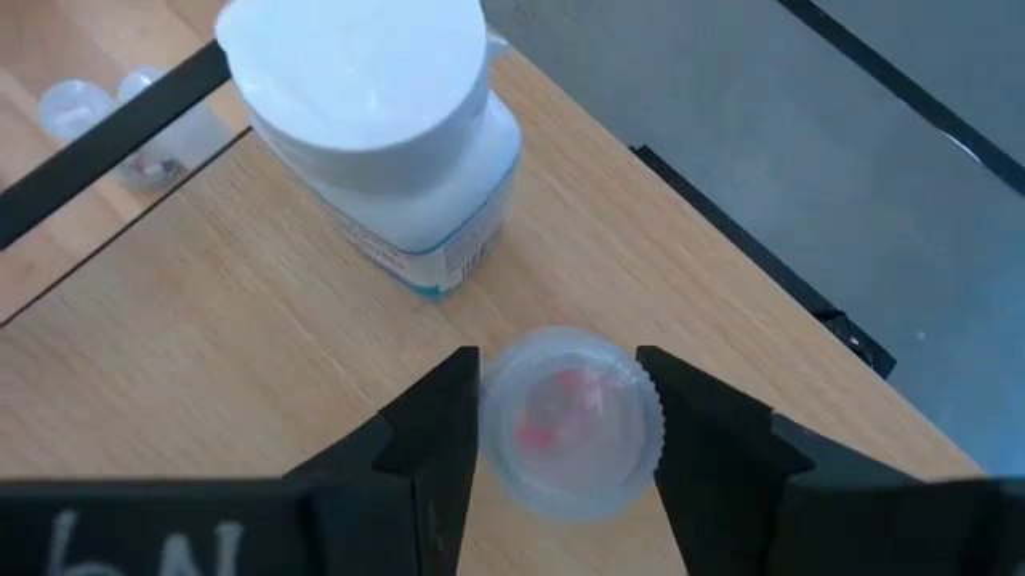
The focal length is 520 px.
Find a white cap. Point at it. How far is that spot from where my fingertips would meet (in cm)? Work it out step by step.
Where the fingertips would meet: at (561, 372), depth ≈ 10.9 cm
White cap: at (570, 408), depth ≈ 9.0 cm
Ahead = object depth − fingertip depth = 9.0 − 10.9 = -1.9 cm
Right of the fingertips ≈ 0.0 cm
Down from the fingertips ≈ 0.3 cm
Straight-line distance = √(ahead² + right² + down²) = √((-1.9)² + 0.0² + 0.3²) = 1.9 cm
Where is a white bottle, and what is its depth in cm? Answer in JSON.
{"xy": [378, 114], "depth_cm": 7.1}
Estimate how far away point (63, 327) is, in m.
0.141
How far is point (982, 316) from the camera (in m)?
1.224
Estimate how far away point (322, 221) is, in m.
0.152
